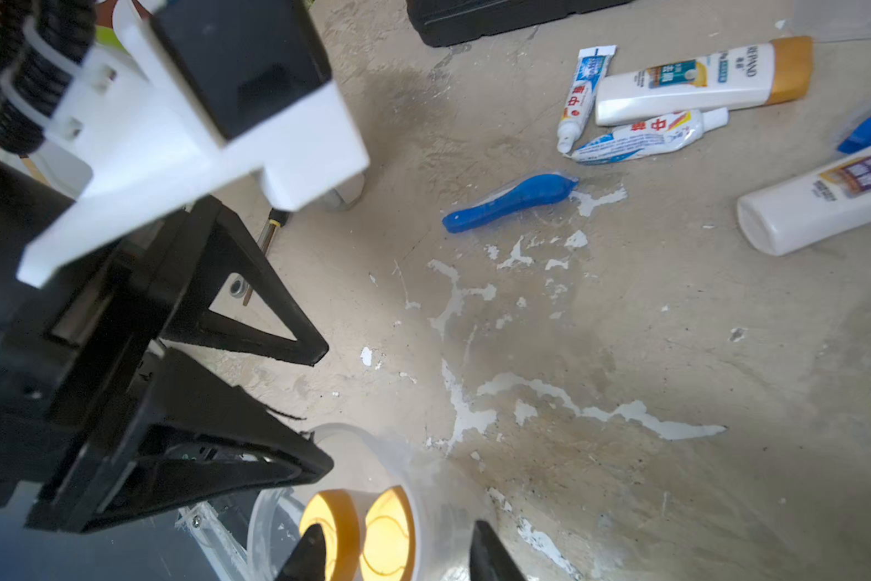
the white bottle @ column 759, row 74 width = 35 millimetres
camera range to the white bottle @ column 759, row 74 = 240 millimetres
